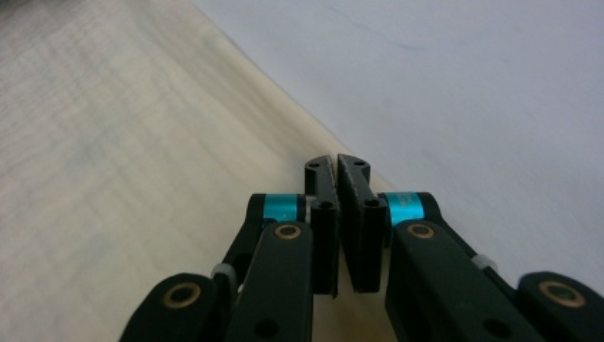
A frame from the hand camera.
Question: How much distance lies between the spot at pixel x=459, y=191 and the spot at pixel x=108, y=295, point to point?
[a] 0.14 meters [b] 0.07 meters [c] 0.26 meters [d] 0.50 meters
Answer: a

Question: please estimate depth for the spot at pixel x=193, y=185
[a] 0.62 meters [b] 0.37 meters [c] 0.22 meters [d] 0.13 meters
Answer: d

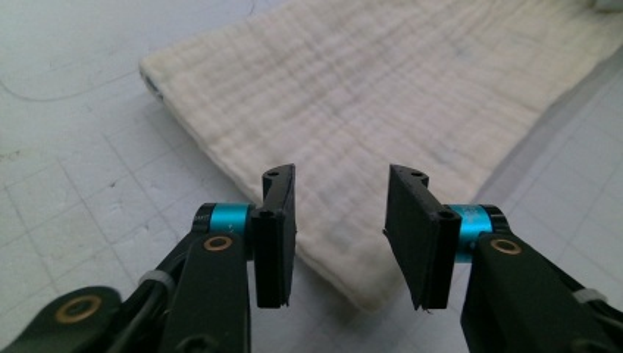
Question: How much distance lies between the spot at pixel x=601, y=71 and the spot at pixel x=88, y=261, point to point?
[a] 0.29 meters [b] 0.20 meters
Answer: a

Question: please estimate depth for the spot at pixel x=535, y=72
[a] 0.41 meters [b] 0.28 meters [c] 0.19 meters [d] 0.60 meters
Answer: c

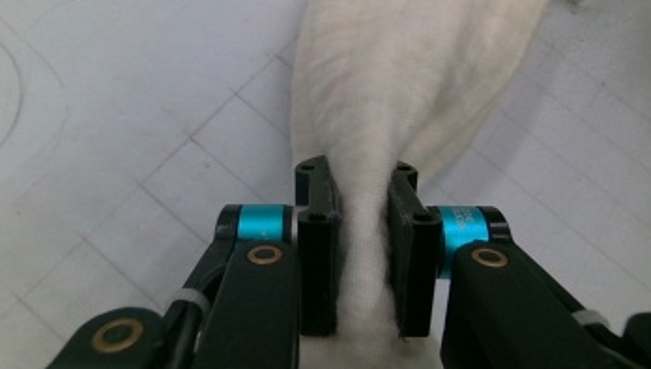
Question: How much distance lies between the spot at pixel x=494, y=339 and the spot at pixel x=347, y=96, point to point?
[a] 0.12 meters [b] 0.06 meters
Answer: b

Question: please estimate depth for the spot at pixel x=494, y=339
[a] 0.04 meters [b] 0.06 meters
Answer: b

